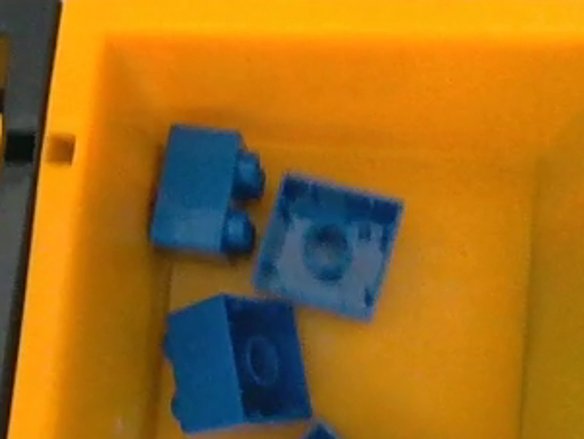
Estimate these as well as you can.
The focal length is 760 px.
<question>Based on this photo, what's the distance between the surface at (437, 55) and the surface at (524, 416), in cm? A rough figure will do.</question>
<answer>The straight-line distance between the surface at (437, 55) and the surface at (524, 416) is 10 centimetres.</answer>
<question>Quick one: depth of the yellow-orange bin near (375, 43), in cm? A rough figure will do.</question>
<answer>The camera sees the yellow-orange bin near (375, 43) at a depth of 15 centimetres.</answer>
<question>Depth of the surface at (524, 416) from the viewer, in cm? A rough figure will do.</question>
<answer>Relative to the camera, the surface at (524, 416) sits at a depth of 20 centimetres.</answer>
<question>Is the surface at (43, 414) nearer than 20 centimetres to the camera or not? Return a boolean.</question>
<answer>True</answer>
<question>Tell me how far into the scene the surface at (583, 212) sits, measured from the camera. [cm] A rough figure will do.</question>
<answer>The estimated depth of the surface at (583, 212) from the camera is 17 centimetres.</answer>
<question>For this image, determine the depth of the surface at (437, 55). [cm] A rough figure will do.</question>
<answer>The camera is separated from the surface at (437, 55) by 16 centimetres.</answer>
